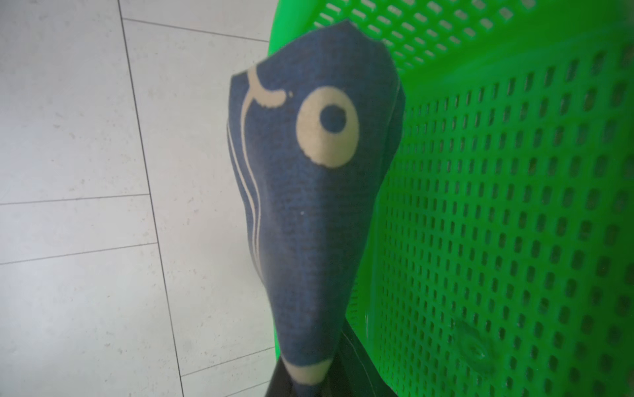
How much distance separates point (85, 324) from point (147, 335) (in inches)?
1.84

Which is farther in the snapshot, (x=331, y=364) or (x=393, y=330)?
(x=393, y=330)

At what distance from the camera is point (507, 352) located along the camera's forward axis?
12.9 centimetres

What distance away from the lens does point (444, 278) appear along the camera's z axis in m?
0.16

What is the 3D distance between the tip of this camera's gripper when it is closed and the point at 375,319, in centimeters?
16.8

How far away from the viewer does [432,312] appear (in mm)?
175

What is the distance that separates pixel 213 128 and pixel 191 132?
1.8cm

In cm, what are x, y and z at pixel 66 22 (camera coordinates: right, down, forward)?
(-16.5, -11.6, 15.1)

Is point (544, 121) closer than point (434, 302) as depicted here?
Yes

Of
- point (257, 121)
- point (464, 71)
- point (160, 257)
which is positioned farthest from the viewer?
point (160, 257)

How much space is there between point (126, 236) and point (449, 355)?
26.9 cm

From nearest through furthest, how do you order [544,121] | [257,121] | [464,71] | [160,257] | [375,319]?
[257,121] < [544,121] < [464,71] < [160,257] < [375,319]

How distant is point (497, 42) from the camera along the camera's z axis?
0.11 m

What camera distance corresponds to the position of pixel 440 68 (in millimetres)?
140

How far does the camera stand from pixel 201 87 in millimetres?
182

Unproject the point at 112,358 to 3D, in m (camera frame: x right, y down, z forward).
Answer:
(-0.176, 0.127, 0.197)

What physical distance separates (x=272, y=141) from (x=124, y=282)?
8.46 inches

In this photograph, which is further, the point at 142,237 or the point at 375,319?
the point at 375,319

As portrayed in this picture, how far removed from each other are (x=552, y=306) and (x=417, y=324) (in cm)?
9.7

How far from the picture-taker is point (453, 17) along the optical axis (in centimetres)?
11.0

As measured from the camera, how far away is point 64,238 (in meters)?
0.17

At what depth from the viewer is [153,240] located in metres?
0.19

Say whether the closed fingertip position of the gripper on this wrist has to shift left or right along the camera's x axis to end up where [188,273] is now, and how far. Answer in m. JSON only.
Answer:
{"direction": "left", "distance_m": 0.112}

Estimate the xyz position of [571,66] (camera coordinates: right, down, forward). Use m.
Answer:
(0.111, -0.055, 0.094)

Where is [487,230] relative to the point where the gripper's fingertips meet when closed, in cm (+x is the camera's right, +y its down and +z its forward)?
(10.6, -3.7, 3.8)

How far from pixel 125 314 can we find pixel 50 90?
0.557ft

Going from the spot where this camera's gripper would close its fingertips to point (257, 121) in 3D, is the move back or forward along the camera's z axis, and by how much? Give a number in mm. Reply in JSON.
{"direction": "back", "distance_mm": 38}
